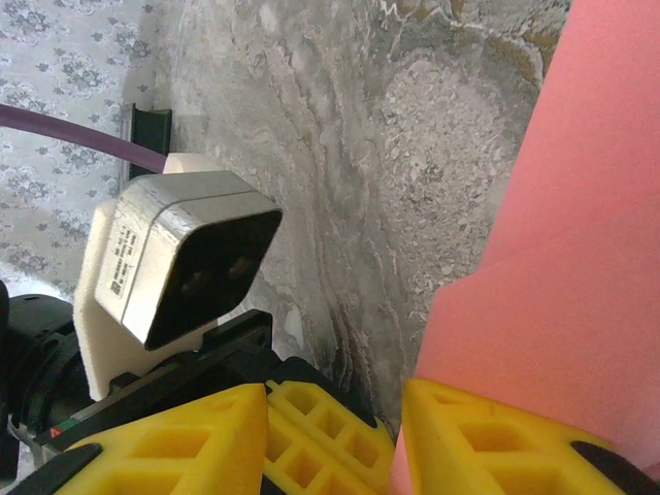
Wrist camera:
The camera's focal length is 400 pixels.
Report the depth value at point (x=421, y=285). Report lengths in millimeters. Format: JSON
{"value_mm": 127}
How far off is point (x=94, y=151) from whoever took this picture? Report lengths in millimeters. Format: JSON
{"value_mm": 619}
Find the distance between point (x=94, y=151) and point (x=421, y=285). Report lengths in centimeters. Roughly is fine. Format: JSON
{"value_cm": 65}
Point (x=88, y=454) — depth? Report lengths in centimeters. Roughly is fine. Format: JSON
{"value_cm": 6}
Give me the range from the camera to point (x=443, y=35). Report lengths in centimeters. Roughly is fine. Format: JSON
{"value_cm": 12}
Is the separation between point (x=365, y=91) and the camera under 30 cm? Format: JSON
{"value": true}
